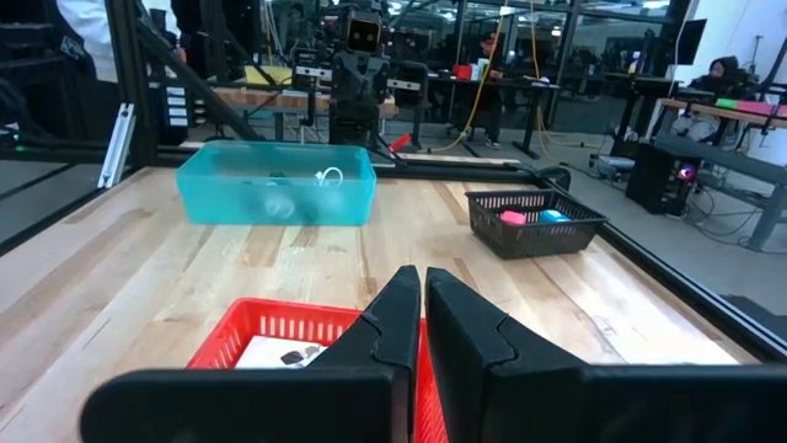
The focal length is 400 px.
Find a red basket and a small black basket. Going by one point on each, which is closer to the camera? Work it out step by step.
Red basket: at (255, 318), depth ~ 27.7 cm
Small black basket: at (536, 239), depth ~ 49.1 cm
Compare the depths: 27.7 < 49.1
Closer to the camera: red basket
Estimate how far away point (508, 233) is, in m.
0.483
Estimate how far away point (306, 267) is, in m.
0.441
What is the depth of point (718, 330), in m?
0.397
